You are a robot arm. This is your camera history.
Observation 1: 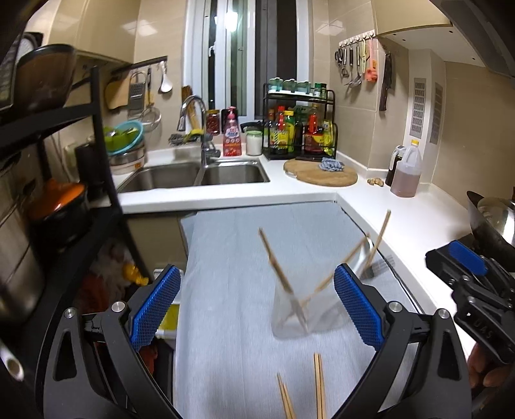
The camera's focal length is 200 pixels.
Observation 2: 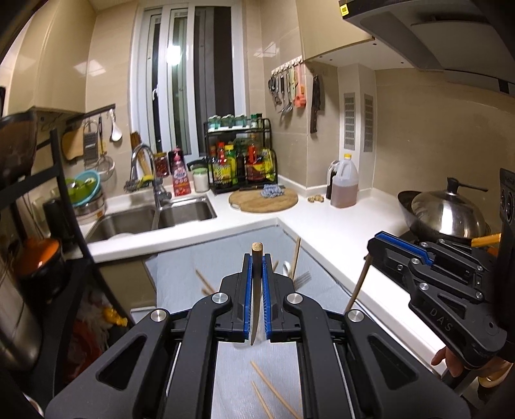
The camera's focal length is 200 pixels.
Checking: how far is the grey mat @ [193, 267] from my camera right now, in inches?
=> 24.3 in
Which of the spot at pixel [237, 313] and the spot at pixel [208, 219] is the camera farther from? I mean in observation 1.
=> The spot at pixel [208, 219]
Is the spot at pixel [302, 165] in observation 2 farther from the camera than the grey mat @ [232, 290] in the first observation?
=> Yes
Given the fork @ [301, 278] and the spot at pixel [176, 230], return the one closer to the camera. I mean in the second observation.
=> The fork @ [301, 278]
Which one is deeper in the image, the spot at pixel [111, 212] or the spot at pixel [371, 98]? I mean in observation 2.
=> The spot at pixel [111, 212]
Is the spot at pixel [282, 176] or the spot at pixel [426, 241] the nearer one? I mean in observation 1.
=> The spot at pixel [426, 241]
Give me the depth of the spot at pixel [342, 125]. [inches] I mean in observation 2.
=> 35.5 in
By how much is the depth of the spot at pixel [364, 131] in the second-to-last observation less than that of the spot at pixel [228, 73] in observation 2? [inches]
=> 12.9 in
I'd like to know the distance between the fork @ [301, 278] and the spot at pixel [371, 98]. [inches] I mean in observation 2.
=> 36.3 in
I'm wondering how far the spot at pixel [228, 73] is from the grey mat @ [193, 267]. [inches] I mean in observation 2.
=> 48.2 in
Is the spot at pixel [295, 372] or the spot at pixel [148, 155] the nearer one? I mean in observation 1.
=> The spot at pixel [295, 372]
